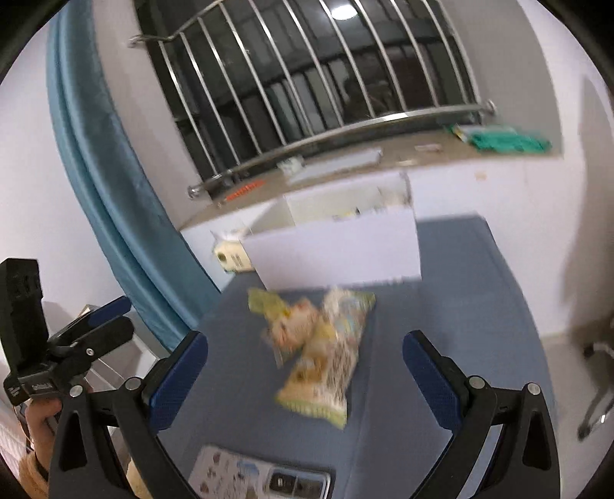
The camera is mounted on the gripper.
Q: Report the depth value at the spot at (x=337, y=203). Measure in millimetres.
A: approx. 512 millimetres
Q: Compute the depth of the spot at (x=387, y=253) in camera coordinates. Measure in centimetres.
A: approx. 32.5 centimetres
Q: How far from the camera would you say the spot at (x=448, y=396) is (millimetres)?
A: approx. 61 millimetres
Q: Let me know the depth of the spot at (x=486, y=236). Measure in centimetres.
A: approx. 33.8 centimetres
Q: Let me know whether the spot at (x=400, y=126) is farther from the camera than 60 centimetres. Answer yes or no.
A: yes
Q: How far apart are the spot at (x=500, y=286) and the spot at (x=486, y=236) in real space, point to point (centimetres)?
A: approx. 13.6 centimetres
